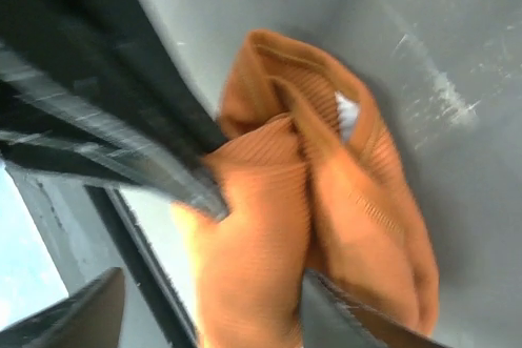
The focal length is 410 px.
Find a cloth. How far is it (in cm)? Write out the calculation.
Position in the image: (320, 200)
Edges: (175, 217), (401, 170)
Size in pixels = √((401 − 175)² + (217 − 170)²) = 231 px
Physical size ≈ 7.9 cm
Distance from the camera = focal length × physical size / size in pixels = 410 × 7.9 / 231 = 14.0 cm
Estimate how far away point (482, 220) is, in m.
0.118
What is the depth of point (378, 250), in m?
0.120
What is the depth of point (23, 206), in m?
0.391
